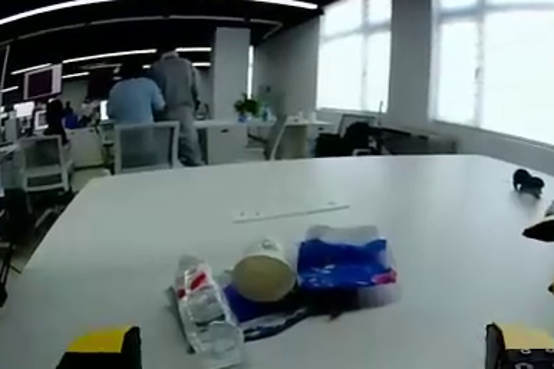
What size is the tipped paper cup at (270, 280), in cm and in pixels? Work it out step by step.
Physical size ≈ 7.2 cm
Edge pixels: (246, 251), (284, 296)
Apparent size = √((284 - 246)² + (296 - 251)²) = 59 px
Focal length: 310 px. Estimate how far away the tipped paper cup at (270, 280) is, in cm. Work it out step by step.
Distance = focal length · physical size / apparent size = 310 · 7.2 / 59 = 37.8 cm
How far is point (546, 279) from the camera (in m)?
0.415
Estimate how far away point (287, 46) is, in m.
5.263
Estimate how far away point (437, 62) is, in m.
2.685
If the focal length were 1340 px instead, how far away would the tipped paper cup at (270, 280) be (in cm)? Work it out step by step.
Distance = focal length · physical size / apparent size = 1340 · 7.2 / 59 = 163.5 cm
